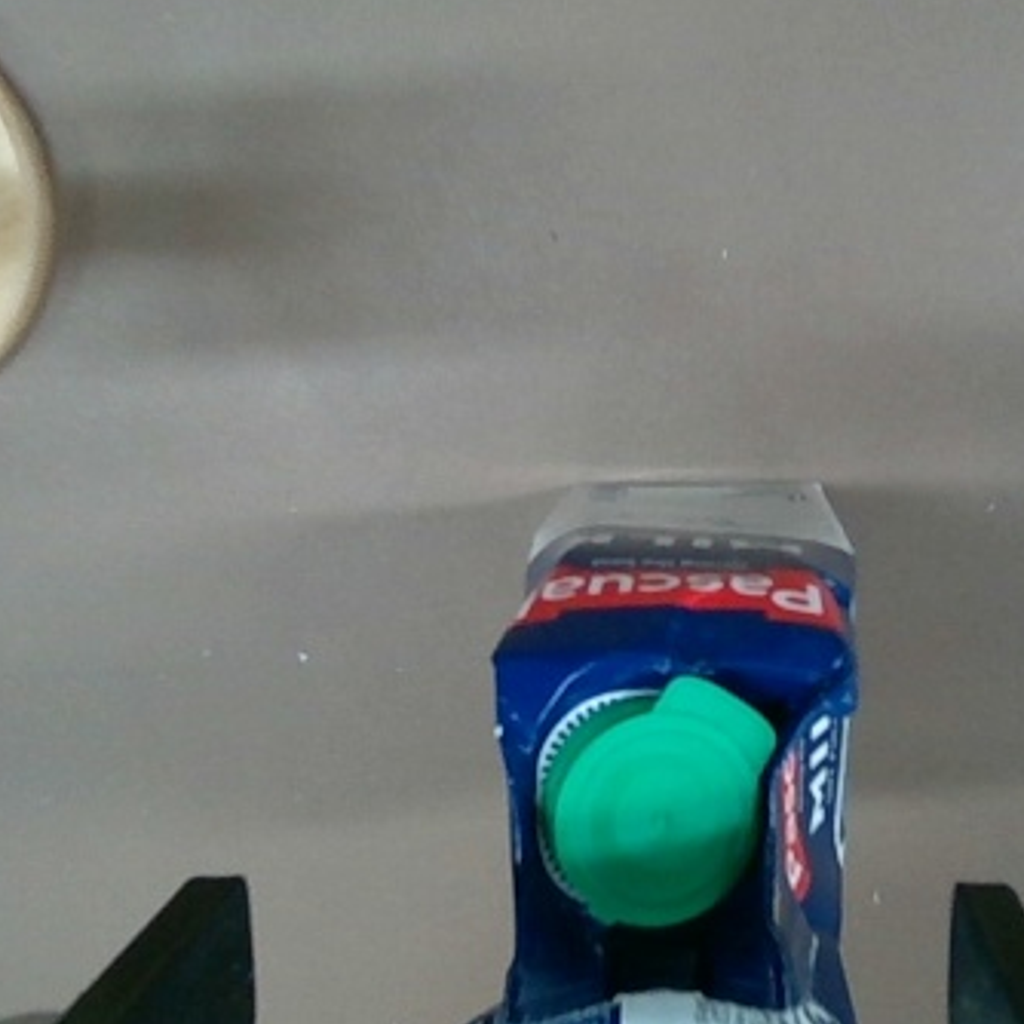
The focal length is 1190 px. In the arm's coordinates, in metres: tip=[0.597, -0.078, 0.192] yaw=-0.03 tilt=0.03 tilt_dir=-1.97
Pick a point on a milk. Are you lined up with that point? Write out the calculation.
Milk: pixel (672, 829)
Where the gripper would land: (603, 930)
Offset right in the picture ~ 0.011 m
Offset up in the picture ~ 0.016 m
Picture right, in the arm's axes = (cos(yaw), sin(yaw)) = (cos(-0.03), sin(-0.03)) = (1.000, -0.030)
Picture up, in the arm's axes = (-sin(yaw), cos(yaw)) = (0.030, 1.000)
Move = offset right * picture right + offset up * picture up = 0.011 * (1.000, -0.030) + 0.016 * (0.030, 1.000) = (0.011, 0.016) m
Goal = tip + move = (0.597, -0.078) + (0.011, 0.016) = (0.608, -0.062) m
Distance to move = sqrt(0.011**2 + 0.016**2) = 0.019 m
Lined up (within 0.02 m)? 0.019 < 0.02, so yes
